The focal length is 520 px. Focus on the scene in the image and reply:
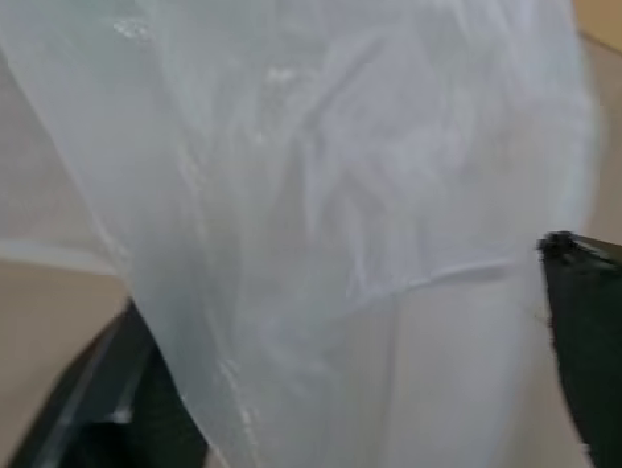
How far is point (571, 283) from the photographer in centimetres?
8.9

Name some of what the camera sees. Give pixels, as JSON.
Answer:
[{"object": "bag", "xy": [359, 185]}]

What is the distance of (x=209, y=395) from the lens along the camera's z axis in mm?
79

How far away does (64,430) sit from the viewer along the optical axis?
6.5cm

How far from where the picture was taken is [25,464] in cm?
6.4

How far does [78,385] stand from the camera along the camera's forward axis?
0.067m

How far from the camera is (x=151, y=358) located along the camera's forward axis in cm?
6.8
